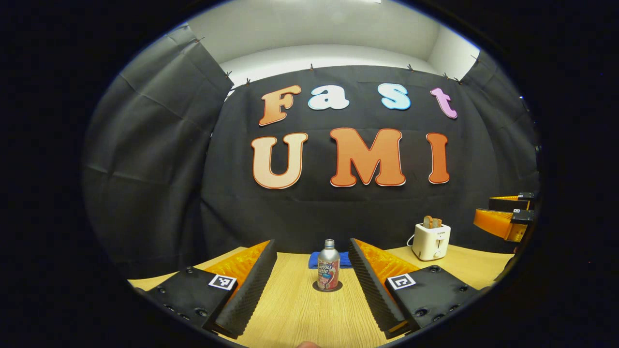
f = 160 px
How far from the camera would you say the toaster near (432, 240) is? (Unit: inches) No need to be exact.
The toaster near (432, 240) sits about 16 inches away.
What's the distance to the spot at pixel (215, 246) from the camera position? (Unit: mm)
675 millimeters from the camera.
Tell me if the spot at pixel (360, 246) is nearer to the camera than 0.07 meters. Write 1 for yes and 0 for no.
0
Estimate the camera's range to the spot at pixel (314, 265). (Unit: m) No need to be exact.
I'd estimate 0.52 meters.
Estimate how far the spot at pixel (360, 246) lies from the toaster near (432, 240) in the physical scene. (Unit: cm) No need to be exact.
Around 54 centimeters.
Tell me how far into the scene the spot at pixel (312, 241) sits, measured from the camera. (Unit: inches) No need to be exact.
The camera is 27 inches from the spot at pixel (312, 241).
